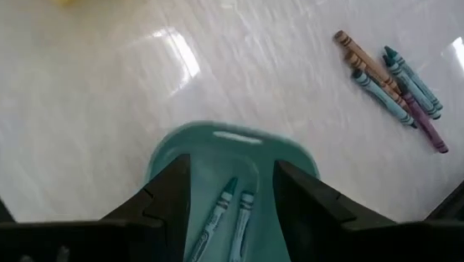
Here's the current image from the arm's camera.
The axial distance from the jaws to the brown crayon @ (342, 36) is 16.6 centimetres.
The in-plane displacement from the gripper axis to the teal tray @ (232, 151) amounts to 0.8 centimetres right and 3.5 centimetres down.
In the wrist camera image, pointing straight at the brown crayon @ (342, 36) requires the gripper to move up.
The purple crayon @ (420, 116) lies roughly 26.6 centimetres from the fingertips.
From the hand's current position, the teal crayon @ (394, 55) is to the right.
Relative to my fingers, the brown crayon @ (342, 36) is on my right.
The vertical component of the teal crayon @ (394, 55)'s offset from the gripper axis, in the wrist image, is 2.6 centimetres up.
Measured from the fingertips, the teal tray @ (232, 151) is 9.8 centimetres away.
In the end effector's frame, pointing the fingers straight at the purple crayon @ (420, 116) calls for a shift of 20.6 centimetres right and 3.2 centimetres down.
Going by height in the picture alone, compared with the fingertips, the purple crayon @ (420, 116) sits higher.
